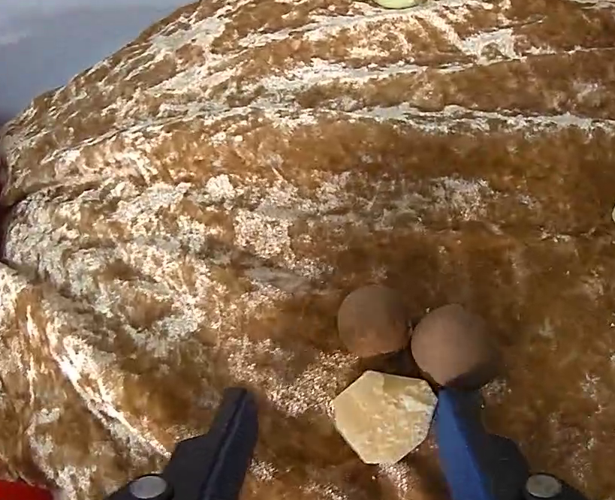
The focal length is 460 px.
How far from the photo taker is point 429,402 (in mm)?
113

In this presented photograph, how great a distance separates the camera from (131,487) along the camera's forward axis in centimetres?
7.4

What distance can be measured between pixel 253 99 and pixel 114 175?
0.222ft

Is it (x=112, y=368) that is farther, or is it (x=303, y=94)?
(x=303, y=94)

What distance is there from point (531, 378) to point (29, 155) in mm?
240

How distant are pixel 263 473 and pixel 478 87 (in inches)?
6.00

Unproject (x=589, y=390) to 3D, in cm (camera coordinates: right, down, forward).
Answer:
(8.3, 4.1, 11.4)

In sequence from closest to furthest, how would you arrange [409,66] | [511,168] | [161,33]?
[511,168] < [409,66] < [161,33]

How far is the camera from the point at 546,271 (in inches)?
5.20

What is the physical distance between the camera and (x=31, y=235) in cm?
18.5

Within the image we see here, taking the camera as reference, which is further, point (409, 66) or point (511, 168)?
point (409, 66)

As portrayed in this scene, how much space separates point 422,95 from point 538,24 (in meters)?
0.074

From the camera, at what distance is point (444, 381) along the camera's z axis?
4.52 inches

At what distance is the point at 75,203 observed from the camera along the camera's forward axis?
18.0cm

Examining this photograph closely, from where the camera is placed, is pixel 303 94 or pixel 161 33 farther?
pixel 161 33

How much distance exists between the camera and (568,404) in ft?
0.375

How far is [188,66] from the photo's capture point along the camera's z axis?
0.213m

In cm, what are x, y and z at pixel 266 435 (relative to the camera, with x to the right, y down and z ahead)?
(-1.3, 5.3, 12.6)

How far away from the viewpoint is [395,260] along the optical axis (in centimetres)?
14.3

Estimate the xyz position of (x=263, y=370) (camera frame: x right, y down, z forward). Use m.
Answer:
(-0.014, 0.036, 0.137)

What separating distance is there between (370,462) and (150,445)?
67 mm

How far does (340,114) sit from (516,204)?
68mm

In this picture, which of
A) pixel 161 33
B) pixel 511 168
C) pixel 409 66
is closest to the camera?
pixel 511 168
